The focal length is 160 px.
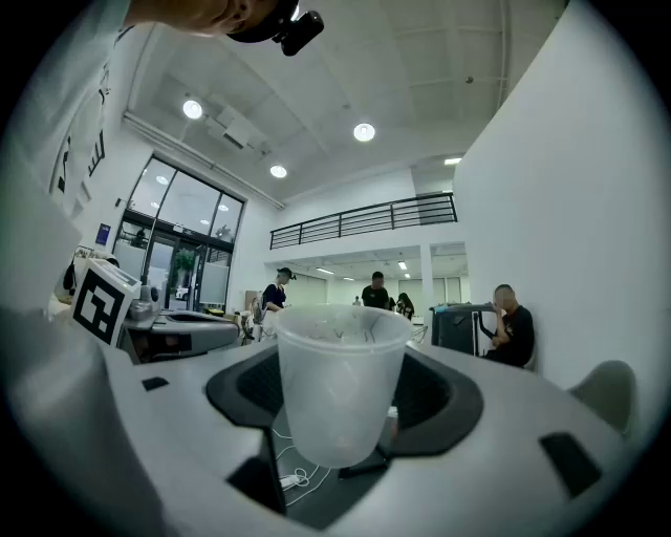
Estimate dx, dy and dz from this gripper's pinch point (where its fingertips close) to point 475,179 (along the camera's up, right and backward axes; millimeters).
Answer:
(1329, 2067, -1668)

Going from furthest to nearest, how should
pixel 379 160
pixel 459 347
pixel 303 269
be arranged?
pixel 303 269, pixel 379 160, pixel 459 347

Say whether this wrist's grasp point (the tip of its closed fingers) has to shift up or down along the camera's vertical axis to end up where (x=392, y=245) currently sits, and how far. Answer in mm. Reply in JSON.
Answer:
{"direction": "up", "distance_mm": 475}

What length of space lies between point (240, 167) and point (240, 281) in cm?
393.6

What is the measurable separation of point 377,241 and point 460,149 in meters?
3.53

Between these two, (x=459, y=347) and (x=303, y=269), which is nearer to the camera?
(x=459, y=347)

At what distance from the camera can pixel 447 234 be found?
3016 mm

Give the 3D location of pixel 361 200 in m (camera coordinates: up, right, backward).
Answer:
(1.885, 0.643, -4.498)

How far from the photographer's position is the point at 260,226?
5.60m

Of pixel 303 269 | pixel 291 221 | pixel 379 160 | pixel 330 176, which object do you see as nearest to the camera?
pixel 379 160

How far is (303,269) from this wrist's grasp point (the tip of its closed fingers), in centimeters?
684.9

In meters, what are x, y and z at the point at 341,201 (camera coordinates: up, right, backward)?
(1.985, 0.051, -4.842)

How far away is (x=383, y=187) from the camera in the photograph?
4.26 meters

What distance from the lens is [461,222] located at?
110.18 inches

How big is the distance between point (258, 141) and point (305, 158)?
1688mm

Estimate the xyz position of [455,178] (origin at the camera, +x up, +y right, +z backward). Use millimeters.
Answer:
(1807, 2459, -2658)

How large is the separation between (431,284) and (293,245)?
4269 millimetres

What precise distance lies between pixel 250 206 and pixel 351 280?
17.980 ft

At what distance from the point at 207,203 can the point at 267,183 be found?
240.7 cm

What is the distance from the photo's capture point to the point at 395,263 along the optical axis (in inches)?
205.65

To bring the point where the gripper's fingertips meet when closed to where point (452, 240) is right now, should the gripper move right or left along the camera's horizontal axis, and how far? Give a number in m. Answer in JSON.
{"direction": "right", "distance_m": 2.422}

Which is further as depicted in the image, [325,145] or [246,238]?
[246,238]

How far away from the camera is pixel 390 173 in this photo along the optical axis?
4.26 m

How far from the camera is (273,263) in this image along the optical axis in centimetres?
577.8

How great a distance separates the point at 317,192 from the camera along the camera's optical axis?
545.0 cm

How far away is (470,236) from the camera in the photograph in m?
2.42

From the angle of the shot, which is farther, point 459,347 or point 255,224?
point 255,224
